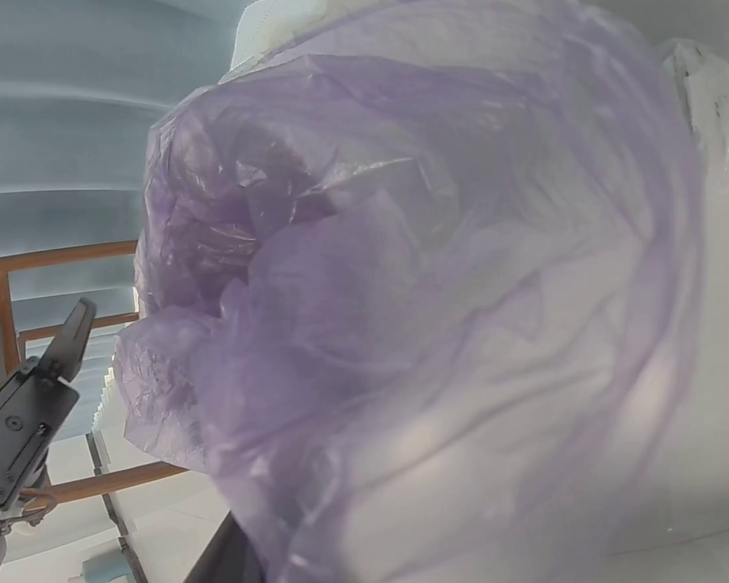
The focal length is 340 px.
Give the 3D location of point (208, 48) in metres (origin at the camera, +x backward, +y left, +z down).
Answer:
(-0.428, 0.214, -0.378)

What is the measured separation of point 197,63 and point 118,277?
25.31 inches

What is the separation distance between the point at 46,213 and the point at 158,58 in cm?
38.3

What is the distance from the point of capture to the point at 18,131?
33.2cm

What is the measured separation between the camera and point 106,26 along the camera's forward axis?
11.81 inches

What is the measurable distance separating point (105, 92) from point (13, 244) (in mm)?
382

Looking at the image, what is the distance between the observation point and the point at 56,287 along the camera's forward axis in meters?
0.655

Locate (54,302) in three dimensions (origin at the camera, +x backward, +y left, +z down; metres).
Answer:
(-0.681, 0.823, 0.011)

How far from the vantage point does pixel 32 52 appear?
24.2 cm

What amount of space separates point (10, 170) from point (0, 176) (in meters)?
0.018

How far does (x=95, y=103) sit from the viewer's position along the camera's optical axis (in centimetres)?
41.8

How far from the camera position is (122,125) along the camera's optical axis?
0.468 m

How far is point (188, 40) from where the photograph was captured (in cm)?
39.7

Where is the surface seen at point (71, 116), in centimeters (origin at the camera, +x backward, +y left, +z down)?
(-39.3, 45.1, -30.4)

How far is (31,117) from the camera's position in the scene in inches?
13.39

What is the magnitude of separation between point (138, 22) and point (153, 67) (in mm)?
69

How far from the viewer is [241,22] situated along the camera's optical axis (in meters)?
0.460

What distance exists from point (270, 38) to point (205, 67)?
10.8 centimetres
